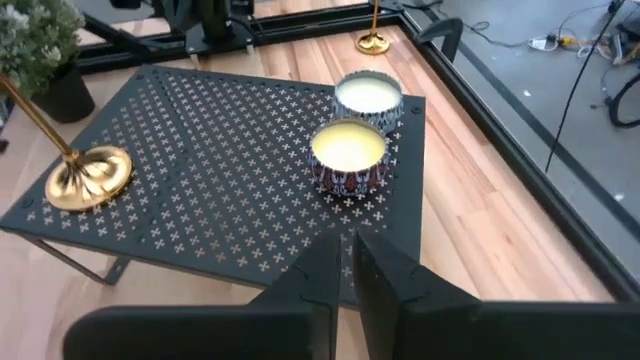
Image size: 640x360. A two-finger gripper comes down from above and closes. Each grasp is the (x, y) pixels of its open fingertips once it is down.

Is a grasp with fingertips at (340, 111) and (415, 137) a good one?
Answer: No

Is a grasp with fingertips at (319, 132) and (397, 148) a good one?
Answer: Yes

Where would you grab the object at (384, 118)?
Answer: [[318, 124], [393, 153]]

